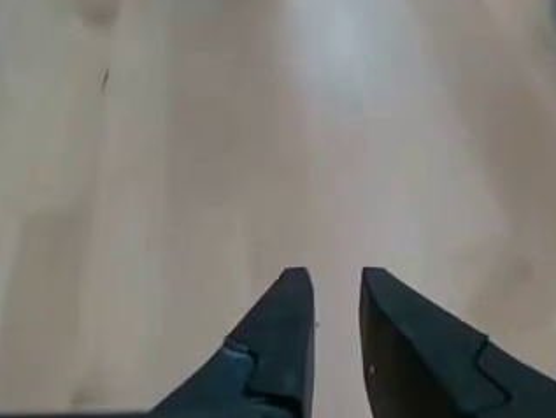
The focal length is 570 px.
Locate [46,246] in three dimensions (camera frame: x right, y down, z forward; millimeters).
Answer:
(-133, 22, 325)

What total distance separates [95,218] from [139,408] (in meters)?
0.121

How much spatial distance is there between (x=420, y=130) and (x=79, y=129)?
0.742ft

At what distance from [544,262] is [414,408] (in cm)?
22.4

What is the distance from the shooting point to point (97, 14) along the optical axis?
476mm

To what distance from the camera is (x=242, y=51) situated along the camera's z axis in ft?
1.352

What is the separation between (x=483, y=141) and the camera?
322 mm

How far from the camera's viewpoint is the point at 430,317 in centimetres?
8.3

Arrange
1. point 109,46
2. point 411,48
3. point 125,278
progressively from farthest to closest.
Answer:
point 109,46, point 411,48, point 125,278

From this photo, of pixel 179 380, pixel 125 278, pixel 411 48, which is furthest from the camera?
pixel 411 48

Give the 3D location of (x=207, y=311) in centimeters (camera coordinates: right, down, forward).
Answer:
(-3.5, 5.1, 28.3)

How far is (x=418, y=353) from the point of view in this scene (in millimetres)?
72

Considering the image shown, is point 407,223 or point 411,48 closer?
point 407,223

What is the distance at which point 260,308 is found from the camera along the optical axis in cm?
8.5

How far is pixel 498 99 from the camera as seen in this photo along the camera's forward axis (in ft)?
1.111

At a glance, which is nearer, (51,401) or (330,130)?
(51,401)

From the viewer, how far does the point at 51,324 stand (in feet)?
0.963

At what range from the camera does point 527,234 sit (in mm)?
281

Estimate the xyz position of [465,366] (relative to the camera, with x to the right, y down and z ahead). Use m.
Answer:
(0.022, 0.019, 0.067)

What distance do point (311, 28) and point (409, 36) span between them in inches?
2.83

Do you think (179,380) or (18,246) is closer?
(179,380)

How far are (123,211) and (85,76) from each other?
14.8 centimetres

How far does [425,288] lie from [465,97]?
13.6cm
